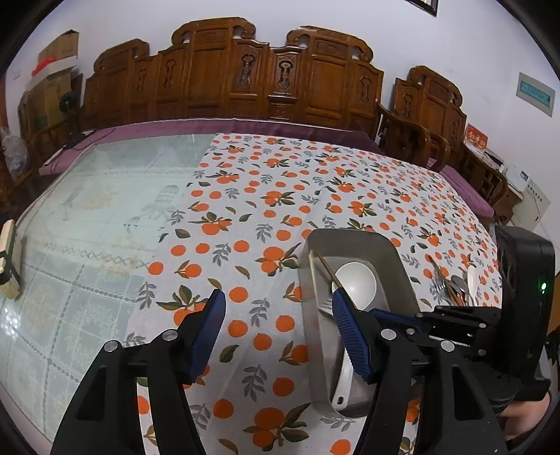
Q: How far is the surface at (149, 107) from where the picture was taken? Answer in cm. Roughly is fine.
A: ~99 centimeters.
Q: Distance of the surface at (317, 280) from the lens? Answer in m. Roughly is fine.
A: ~0.26 meters.
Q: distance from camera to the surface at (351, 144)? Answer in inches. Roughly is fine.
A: ~38 inches.
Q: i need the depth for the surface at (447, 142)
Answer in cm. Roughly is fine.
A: ~66 centimeters.
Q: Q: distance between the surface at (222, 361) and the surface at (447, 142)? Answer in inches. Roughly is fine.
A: ~42 inches.
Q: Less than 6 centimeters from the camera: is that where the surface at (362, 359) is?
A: Nope.
